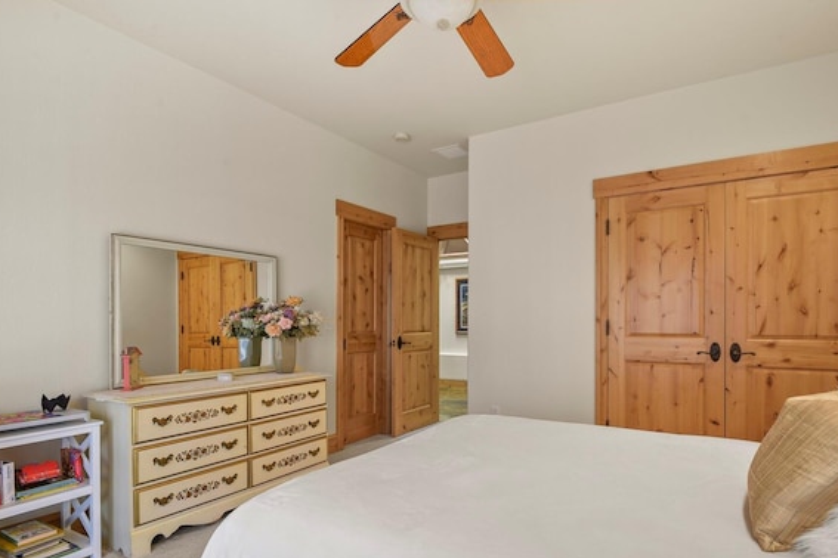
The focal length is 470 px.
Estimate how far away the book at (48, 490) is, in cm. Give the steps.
Endpoints: (15, 499), (79, 481)
Actual span ≈ 30.1 cm
Span in the image = sqrt((79 - 15)^2 + (499 - 481)^2) = 66 px
Depth = focal length * actual span / span in the image = 470 * 30.1 / 66 = 214.3 cm
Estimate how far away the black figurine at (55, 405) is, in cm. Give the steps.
Endpoints: (40, 403), (69, 401)
Actual span ≈ 14.0 cm
Span in the image = sqrt((69 - 40)^2 + (403 - 401)^2) = 29 px
Depth = focal length * actual span / span in the image = 470 * 14.0 / 29 = 226.9 cm
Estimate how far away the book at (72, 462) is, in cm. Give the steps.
Endpoints: (71, 447), (78, 482)
Actual span ≈ 17.3 cm
Span in the image = sqrt((78 - 71)^2 + (482 - 447)^2) = 36 px
Depth = focal length * actual span / span in the image = 470 * 17.3 / 36 = 225.9 cm
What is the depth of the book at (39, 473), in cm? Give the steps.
Endpoints: (16, 477), (61, 469)
Actual span ≈ 21.0 cm
Span in the image = sqrt((61 - 16)^2 + (477 - 469)^2) = 46 px
Depth = focal length * actual span / span in the image = 470 * 21.0 / 46 = 214.6 cm
